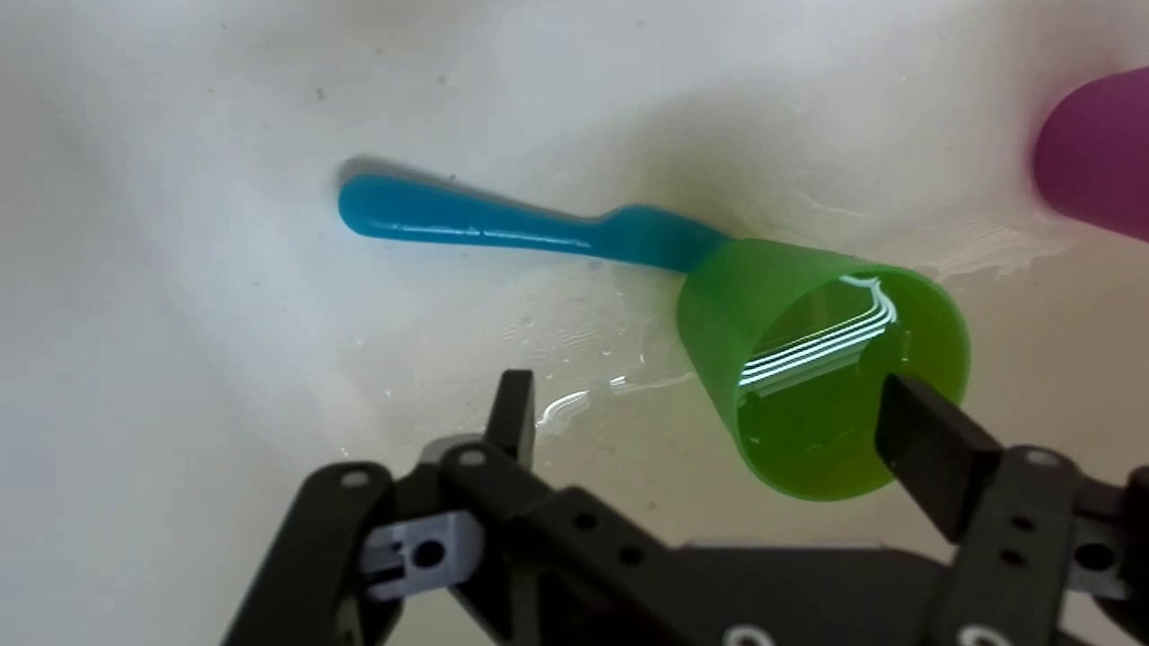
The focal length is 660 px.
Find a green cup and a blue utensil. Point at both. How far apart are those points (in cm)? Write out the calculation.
Green cup: at (808, 321), depth ≈ 23.3 cm
Blue utensil: at (392, 207), depth ≈ 23.4 cm
Gap in the image plane ≈ 15.3 cm
Depth gap = 23.4 - 23.3 = 0.1 cm
Total distance = √(gap in the image plane² + depth gap²) = √(15.3² + 0.1²) = 15.3 cm
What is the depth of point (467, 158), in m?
0.24
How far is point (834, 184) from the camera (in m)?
0.27
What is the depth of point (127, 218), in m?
0.22
